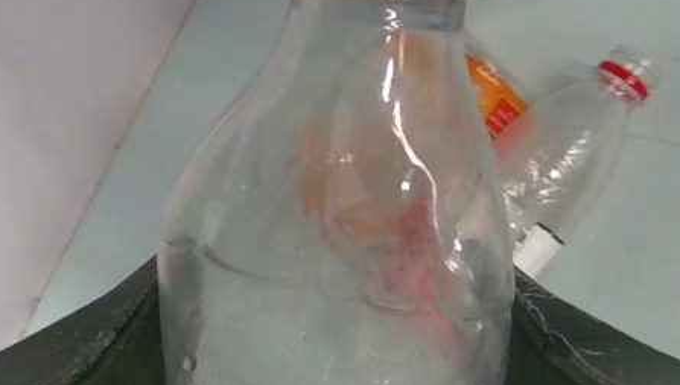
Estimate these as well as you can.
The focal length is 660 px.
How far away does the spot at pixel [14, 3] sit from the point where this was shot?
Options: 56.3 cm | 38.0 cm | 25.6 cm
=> 56.3 cm
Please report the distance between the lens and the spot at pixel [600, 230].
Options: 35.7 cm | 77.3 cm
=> 35.7 cm
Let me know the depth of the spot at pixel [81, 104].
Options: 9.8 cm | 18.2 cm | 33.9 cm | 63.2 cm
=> 63.2 cm
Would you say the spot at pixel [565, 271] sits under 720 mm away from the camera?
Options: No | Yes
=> Yes
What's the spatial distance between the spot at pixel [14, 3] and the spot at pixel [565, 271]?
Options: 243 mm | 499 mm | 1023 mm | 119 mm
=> 499 mm
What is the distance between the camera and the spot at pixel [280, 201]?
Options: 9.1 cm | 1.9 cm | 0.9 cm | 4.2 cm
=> 9.1 cm
